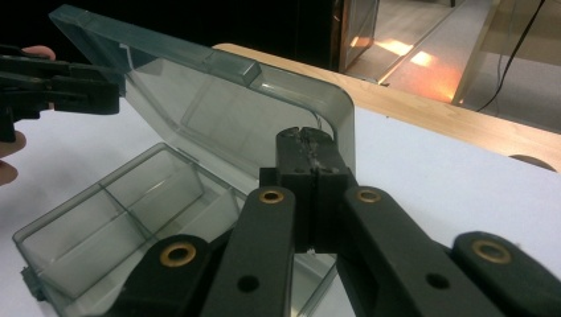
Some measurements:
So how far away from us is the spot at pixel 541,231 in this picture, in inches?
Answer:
About 9.0 inches
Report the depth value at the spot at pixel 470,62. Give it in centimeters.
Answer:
About 130.5 centimeters
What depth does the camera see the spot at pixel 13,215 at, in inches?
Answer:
About 10.7 inches
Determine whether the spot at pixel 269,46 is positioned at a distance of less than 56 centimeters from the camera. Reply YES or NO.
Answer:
NO
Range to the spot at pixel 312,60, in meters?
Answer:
About 1.469 meters
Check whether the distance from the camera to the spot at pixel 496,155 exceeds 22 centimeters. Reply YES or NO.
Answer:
YES
